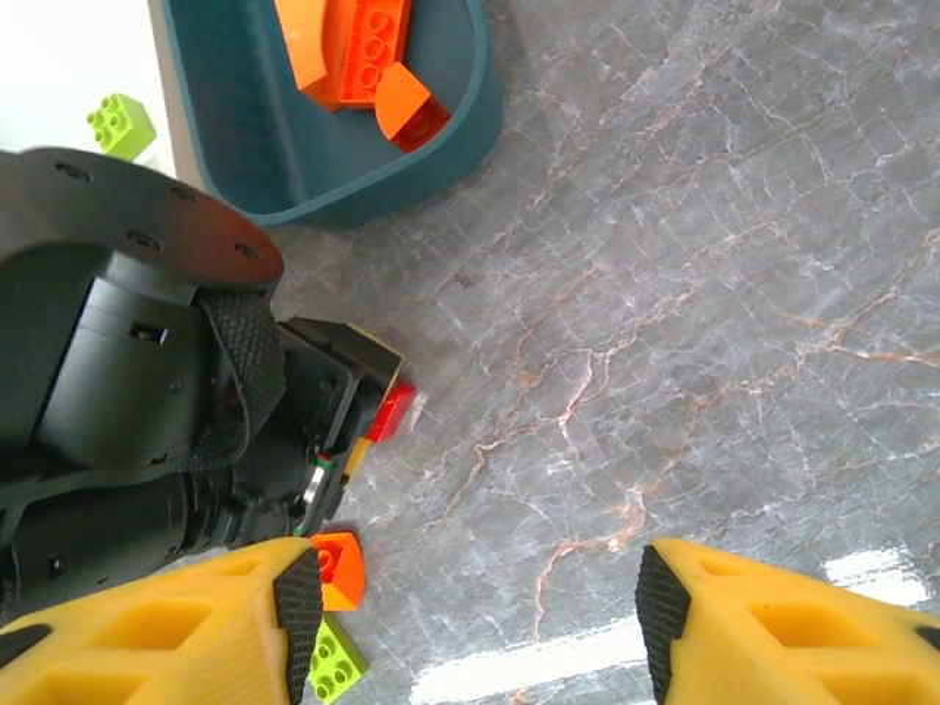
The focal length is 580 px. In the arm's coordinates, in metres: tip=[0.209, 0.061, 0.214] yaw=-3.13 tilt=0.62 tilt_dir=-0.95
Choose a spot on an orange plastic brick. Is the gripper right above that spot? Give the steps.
Orange plastic brick: pixel (409, 116)
Spot straight below the gripper: (632, 436)
Offset right in the picture ≈ -0.104 m
Offset up in the picture ≈ 0.161 m
Picture right, in the arm's axes = (cos(yaw), sin(yaw)) = (cos(-3.13), sin(-3.13)) = (-1.000, -0.012)
Picture up, in the arm's axes = (-sin(yaw), cos(yaw)) = (0.012, -1.000)
Move = offset right * picture right + offset up * picture up = -0.104 * (-1.000, -0.012) + 0.161 * (0.012, -1.000) = (0.106, -0.160) m
Target = tip + move = (0.209, 0.061) + (0.106, -0.160) = (0.315, -0.099) m
Length of the move = sqrt(0.106^2 + (-0.160)^2) = 0.192 m
Lined up (within 0.02 m)? 0.192 >= 0.02, so no
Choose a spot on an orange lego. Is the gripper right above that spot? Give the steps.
Orange lego: pixel (379, 22)
Spot straight below the gripper: (632, 436)
Offset right in the picture ≈ -0.130 m
Offset up in the picture ≈ 0.226 m
Picture right, in the arm's axes = (cos(yaw), sin(yaw)) = (cos(-3.13), sin(-3.13)) = (-1.000, -0.012)
Picture up, in the arm's axes = (-sin(yaw), cos(yaw)) = (0.012, -1.000)
Move = offset right * picture right + offset up * picture up = -0.130 * (-1.000, -0.012) + 0.226 * (0.012, -1.000) = (0.133, -0.224) m
Target = tip + move = (0.209, 0.061) + (0.133, -0.224) = (0.342, -0.163) m
Length of the move = sqrt(0.133^2 + (-0.224)^2) = 0.261 m
Lined up (within 0.02 m)? 0.261 >= 0.02, so no
